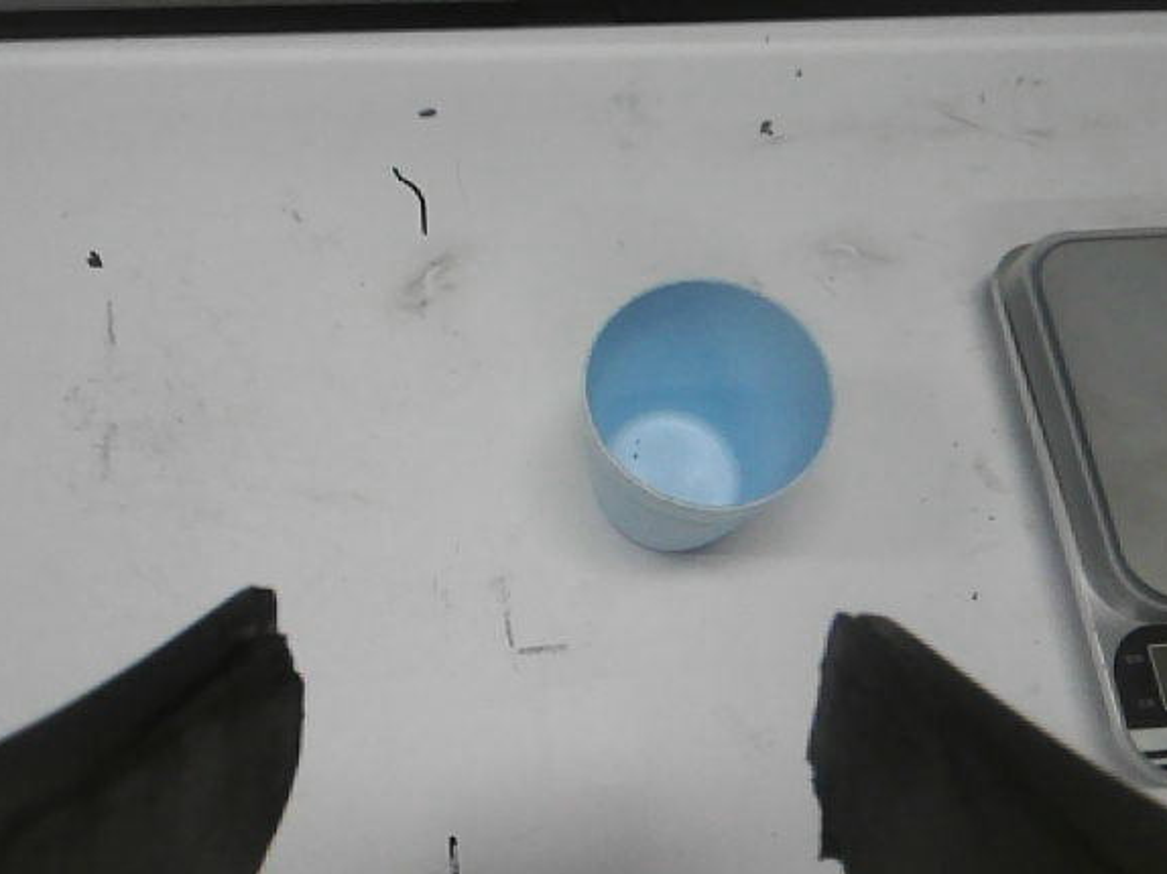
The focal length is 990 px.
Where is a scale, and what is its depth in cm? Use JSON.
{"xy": [1111, 314], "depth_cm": 36.5}
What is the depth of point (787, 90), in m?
0.445
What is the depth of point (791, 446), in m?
0.325
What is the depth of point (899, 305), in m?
0.407
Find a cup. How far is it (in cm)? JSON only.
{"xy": [708, 387], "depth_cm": 35.8}
